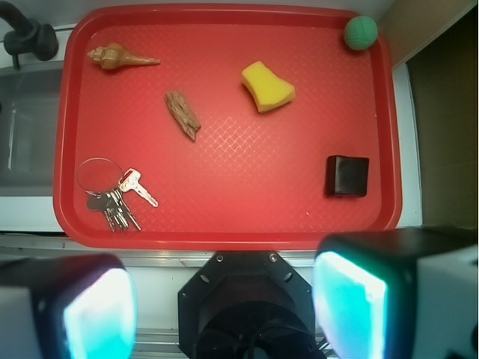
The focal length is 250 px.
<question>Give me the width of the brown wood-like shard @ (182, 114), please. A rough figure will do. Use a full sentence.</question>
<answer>The real width of the brown wood-like shard @ (182, 114) is roughly 2cm.</answer>
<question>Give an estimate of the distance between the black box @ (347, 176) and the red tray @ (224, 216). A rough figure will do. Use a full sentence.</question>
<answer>Going straight from the black box @ (347, 176) to the red tray @ (224, 216) covers 15cm.</answer>
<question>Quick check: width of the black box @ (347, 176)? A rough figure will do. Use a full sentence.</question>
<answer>Side to side, the width of the black box @ (347, 176) is about 5cm.</answer>
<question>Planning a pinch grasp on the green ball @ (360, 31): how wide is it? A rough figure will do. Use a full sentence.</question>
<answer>The true width of the green ball @ (360, 31) is 4cm.</answer>
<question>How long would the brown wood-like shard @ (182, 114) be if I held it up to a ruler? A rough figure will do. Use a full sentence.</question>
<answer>The longest measurement of the brown wood-like shard @ (182, 114) is around 6cm.</answer>
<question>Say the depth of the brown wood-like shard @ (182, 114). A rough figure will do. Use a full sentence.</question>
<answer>The z-distance from the camera to the brown wood-like shard @ (182, 114) is 28cm.</answer>
